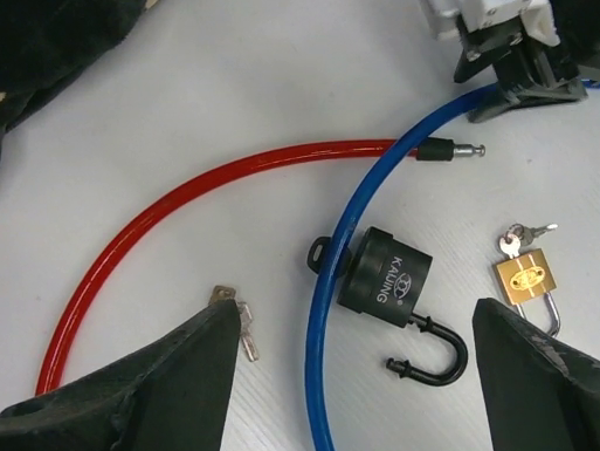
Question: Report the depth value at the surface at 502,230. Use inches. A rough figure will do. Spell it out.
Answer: Fourteen inches.

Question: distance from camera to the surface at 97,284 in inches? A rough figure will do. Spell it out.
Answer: Fourteen inches.

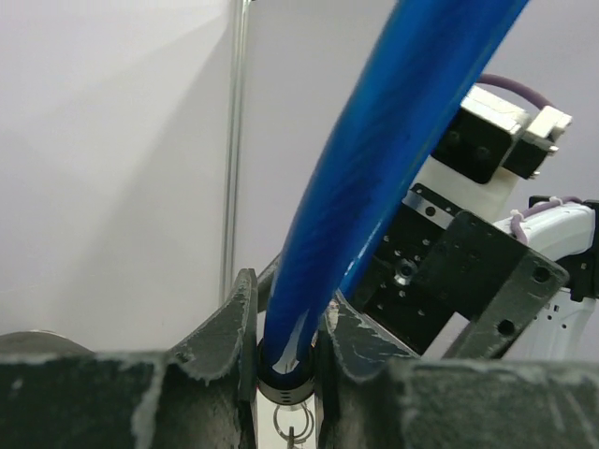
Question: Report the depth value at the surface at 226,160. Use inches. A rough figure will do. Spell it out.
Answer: Forty-four inches.

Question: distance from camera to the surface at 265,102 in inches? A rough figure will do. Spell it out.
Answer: Forty-two inches.

